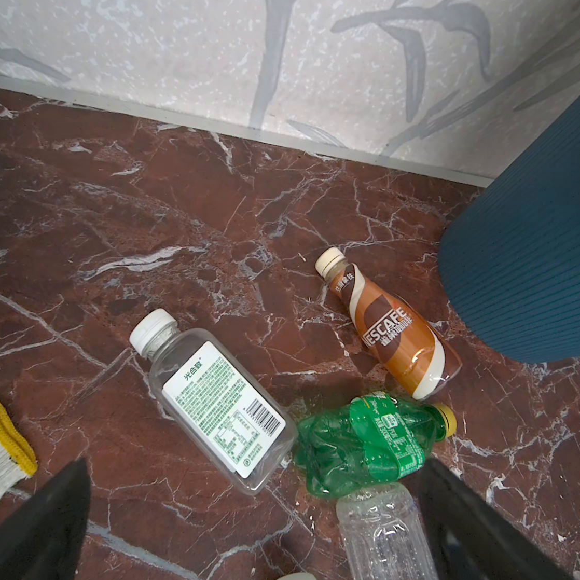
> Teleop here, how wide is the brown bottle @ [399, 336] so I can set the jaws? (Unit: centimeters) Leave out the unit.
5.2
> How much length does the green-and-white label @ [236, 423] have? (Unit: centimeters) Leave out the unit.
9.2
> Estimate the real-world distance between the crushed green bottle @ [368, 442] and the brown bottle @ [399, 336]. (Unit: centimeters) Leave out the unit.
9.5
